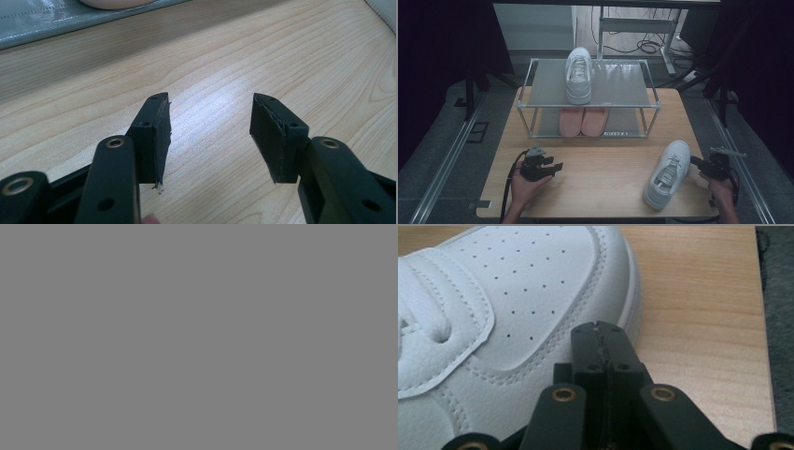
Is pixel [669, 346] less than 0.08 meters out from the lens? Answer yes or no.
No.
Is pixel [675, 405] less than 0.1 meters out from the lens? Answer yes or no.
Yes.
Is pixel [681, 258] less than 0.4 meters out from the lens? Answer yes or no.
Yes.
Is pixel [644, 255] less than 0.38 meters out from the lens? Answer yes or no.
Yes.
Is pixel [417, 345] less than 0.044 meters out from the lens? Answer yes or no.
No.
